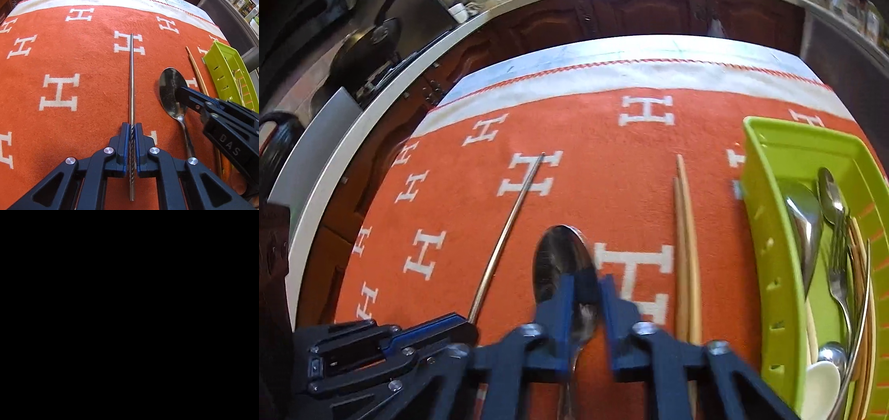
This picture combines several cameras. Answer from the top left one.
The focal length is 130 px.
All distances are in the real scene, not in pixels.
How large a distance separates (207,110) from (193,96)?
0.031 metres

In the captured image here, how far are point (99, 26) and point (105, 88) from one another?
0.360 ft

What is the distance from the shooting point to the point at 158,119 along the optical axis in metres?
0.144

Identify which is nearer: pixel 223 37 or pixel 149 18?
pixel 149 18

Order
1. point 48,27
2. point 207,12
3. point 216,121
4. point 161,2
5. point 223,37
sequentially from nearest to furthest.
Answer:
point 216,121 → point 48,27 → point 161,2 → point 223,37 → point 207,12

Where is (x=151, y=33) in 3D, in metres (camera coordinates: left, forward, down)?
(-0.038, 0.186, -0.123)

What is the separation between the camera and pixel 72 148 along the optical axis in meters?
0.112

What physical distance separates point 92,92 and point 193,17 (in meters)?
0.361

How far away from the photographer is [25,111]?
10.6 centimetres

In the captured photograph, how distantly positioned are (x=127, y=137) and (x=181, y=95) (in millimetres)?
88

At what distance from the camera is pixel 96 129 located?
0.124 metres

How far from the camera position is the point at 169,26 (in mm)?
208

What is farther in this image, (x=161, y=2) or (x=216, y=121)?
(x=161, y=2)

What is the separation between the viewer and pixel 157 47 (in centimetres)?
17.8

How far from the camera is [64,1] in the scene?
0.166 meters

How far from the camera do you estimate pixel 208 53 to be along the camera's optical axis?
0.188m

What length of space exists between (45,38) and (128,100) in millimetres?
157

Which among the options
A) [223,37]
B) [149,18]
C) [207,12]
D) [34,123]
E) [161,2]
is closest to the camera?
[34,123]

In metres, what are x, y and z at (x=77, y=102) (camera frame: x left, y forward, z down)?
(0.056, 0.127, -0.002)

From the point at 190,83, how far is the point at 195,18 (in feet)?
0.860

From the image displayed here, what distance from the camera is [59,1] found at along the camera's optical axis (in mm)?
163

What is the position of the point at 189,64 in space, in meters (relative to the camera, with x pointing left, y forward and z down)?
(-0.103, 0.187, -0.068)

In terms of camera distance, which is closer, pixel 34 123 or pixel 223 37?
pixel 34 123
